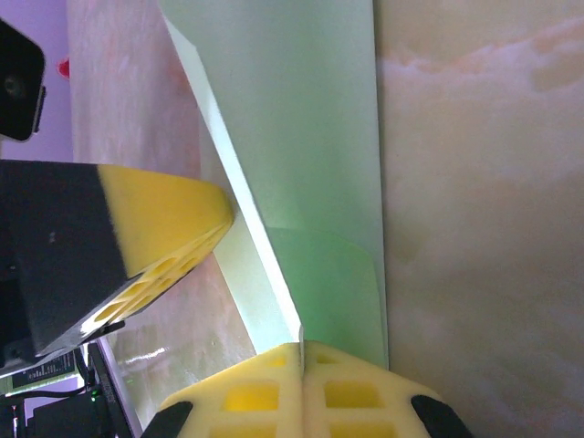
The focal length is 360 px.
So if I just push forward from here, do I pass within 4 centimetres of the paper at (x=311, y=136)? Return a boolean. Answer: False
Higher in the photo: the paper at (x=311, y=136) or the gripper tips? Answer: The paper at (x=311, y=136)
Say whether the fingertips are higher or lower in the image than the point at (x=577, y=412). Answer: Higher
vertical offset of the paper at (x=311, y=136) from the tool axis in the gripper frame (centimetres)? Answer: Up 5.3 centimetres
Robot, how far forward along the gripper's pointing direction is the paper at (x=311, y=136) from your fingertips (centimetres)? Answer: 2.3 centimetres
